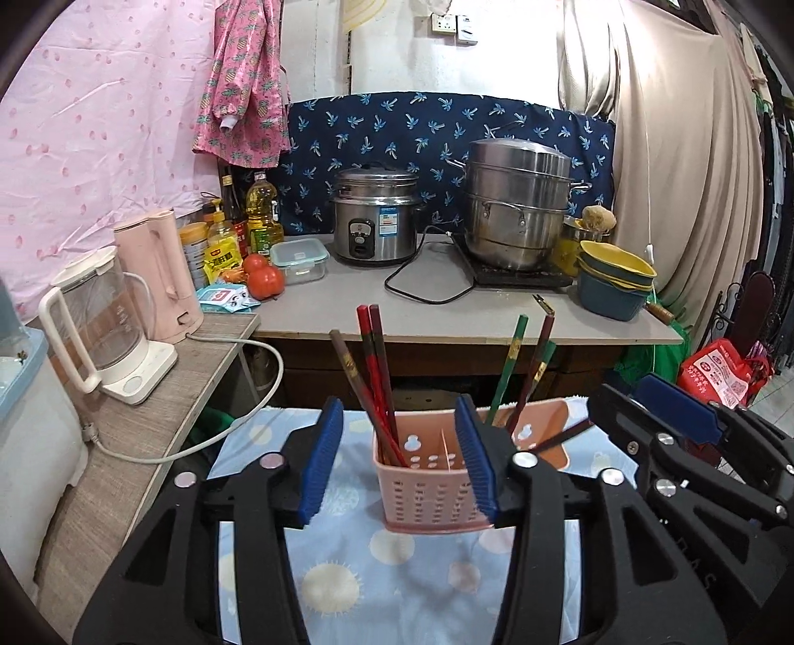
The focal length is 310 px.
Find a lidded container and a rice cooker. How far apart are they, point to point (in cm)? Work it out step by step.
Lidded container: at (300, 258), depth ≈ 72.7 cm
Rice cooker: at (375, 219), depth ≈ 75.5 cm
Difference across the image ≈ 21.3 cm
Depth difference = 75.5 - 72.7 = 2.8 cm
Straight-line distance = √(difference across the image² + depth difference²) = √(21.3² + 2.8²) = 21.5 cm
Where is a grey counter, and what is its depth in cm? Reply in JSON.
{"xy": [447, 323], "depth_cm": 61.2}
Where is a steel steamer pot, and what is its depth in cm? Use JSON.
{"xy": [516, 204], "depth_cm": 63.9}
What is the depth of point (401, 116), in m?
0.843
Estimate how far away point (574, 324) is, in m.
0.617
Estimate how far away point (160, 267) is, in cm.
40.1
